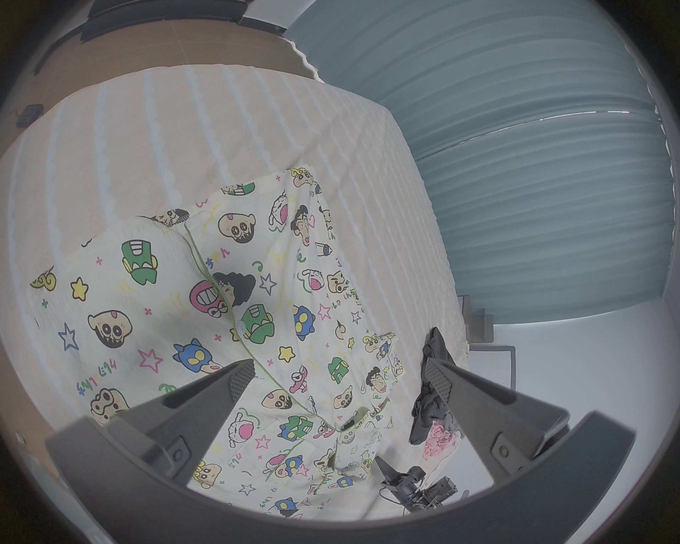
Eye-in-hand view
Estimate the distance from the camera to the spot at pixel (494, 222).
about 1054 mm
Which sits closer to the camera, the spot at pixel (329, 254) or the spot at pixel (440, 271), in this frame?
the spot at pixel (329, 254)
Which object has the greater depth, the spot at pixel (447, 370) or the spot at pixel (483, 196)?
the spot at pixel (483, 196)
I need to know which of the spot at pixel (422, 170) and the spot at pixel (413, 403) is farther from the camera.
the spot at pixel (422, 170)
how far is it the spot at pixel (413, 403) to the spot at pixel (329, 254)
about 593 mm
